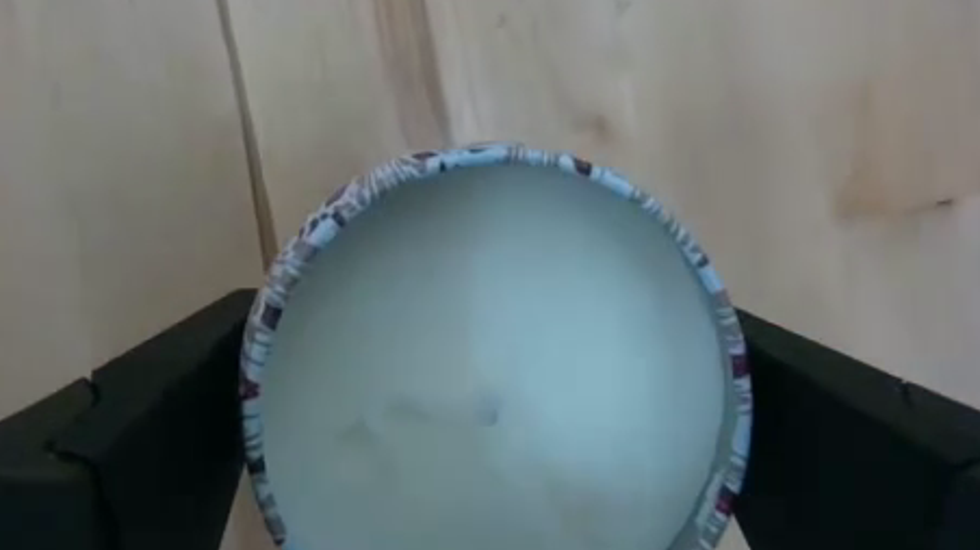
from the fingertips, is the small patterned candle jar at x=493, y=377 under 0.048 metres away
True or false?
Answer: true
